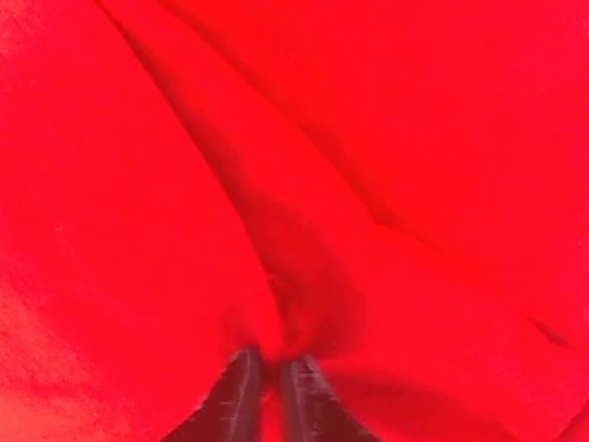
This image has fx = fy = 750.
<question>is the camera less than 10 in away from point 231,128
Yes or no?</question>
<answer>Yes</answer>
<question>Identify whichever of point 168,416 and point 405,273 lies farther from the camera.</question>
<answer>Point 168,416, I'd say.</answer>
<question>i need the depth for the red cloth at 279,311
Report lengths in inches. Roughly is fine.</question>
<answer>Around 6 in.</answer>
